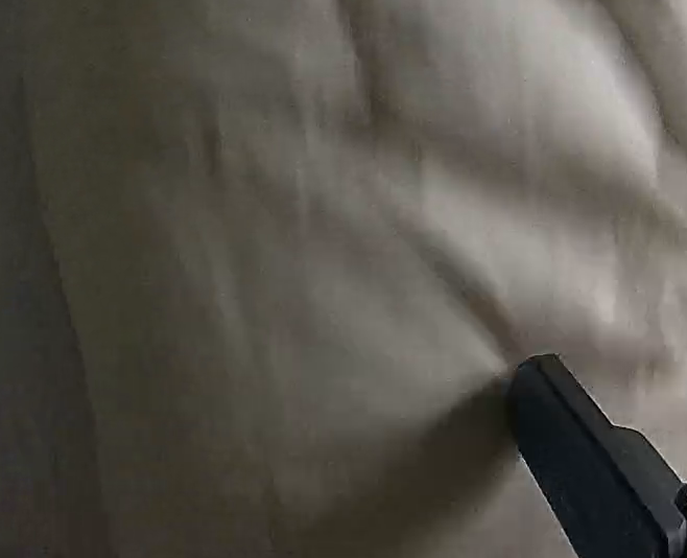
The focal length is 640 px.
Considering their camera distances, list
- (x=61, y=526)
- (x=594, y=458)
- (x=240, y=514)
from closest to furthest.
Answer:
(x=594, y=458) → (x=240, y=514) → (x=61, y=526)

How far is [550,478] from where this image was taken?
0.352 ft

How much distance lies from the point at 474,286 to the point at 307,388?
39 millimetres

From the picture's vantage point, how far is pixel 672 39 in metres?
0.136

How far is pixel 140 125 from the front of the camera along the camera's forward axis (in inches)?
5.17

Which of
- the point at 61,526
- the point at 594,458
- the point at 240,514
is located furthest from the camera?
the point at 61,526

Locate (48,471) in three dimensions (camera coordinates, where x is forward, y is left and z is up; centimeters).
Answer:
(18.9, 9.2, -6.6)

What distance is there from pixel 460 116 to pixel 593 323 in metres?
0.054

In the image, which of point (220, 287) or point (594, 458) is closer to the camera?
point (594, 458)

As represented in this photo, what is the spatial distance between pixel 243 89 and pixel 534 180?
0.208 ft

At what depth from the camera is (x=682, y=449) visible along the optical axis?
137 millimetres

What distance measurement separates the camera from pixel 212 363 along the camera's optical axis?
0.126 meters

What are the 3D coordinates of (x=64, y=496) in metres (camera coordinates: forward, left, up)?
(0.188, 0.087, -0.074)

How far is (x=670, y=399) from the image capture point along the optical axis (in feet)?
0.457

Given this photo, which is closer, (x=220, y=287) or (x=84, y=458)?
(x=220, y=287)

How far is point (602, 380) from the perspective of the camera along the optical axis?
0.134 m

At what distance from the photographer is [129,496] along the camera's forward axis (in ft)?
0.441

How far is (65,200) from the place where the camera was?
0.143 meters

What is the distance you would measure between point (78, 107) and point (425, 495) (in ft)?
0.383

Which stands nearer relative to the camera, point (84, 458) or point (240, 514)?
point (240, 514)

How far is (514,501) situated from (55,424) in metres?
0.144

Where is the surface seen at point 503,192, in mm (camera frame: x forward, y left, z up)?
(130, -33, 17)

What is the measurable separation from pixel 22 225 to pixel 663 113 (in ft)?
0.655
